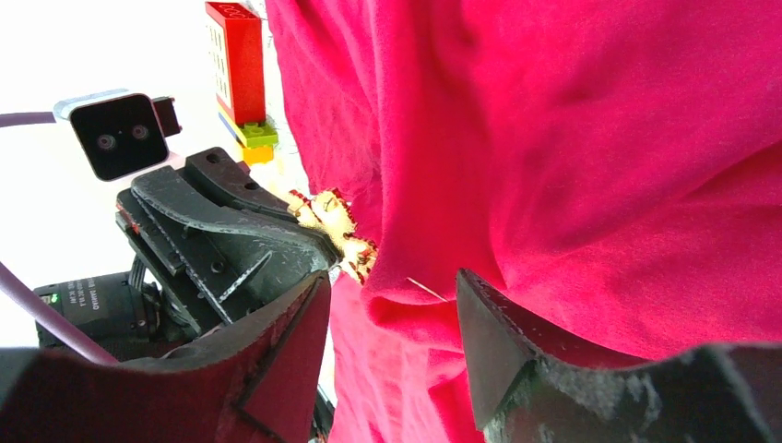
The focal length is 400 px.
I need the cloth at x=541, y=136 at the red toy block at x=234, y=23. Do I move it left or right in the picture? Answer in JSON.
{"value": "left"}
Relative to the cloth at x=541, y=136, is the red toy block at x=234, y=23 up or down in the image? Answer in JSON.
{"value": "up"}
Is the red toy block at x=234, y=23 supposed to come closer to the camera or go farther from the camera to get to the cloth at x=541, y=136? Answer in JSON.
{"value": "closer"}
